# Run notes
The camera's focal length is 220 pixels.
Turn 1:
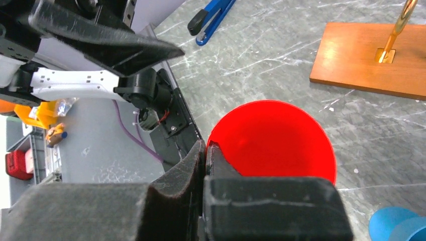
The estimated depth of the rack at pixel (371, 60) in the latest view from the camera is 367 mm.
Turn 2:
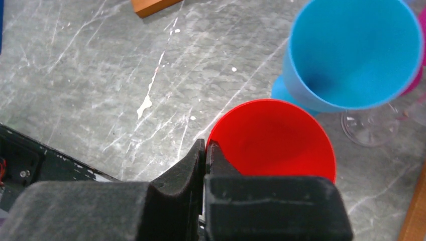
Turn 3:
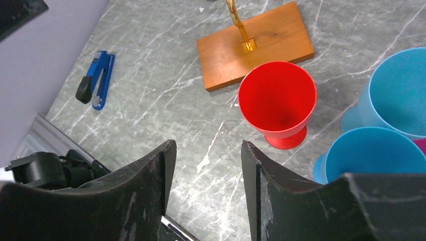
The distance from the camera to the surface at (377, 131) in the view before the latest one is 282 mm.
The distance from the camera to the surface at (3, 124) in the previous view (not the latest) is 390 mm.
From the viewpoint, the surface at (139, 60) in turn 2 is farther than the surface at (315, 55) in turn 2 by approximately 140 mm.
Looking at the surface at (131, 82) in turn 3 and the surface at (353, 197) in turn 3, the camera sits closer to the surface at (353, 197) in turn 3.
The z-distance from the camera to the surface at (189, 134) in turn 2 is 327 mm.
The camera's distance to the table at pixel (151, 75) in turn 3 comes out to 520 mm.
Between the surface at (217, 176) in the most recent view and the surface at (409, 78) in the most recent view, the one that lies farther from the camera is the surface at (217, 176) in the most recent view.
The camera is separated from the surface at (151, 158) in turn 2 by 334 mm.
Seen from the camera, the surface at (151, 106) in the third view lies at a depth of 498 mm.
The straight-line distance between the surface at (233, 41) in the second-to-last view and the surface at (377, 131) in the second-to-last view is 231 mm.
